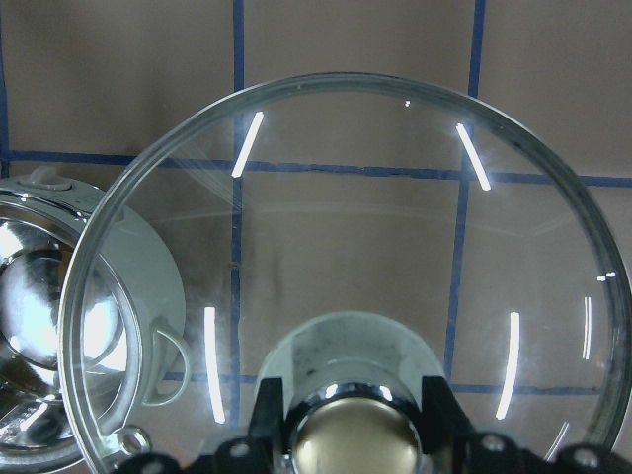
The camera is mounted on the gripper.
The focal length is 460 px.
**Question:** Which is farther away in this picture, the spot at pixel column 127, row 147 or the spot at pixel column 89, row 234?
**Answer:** spot at pixel column 127, row 147

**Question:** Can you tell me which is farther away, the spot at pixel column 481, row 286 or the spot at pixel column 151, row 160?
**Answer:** spot at pixel column 481, row 286

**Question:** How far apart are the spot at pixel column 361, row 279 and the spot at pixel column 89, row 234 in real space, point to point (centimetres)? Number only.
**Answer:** 33.8

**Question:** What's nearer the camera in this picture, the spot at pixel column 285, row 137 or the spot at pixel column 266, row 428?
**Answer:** spot at pixel column 266, row 428

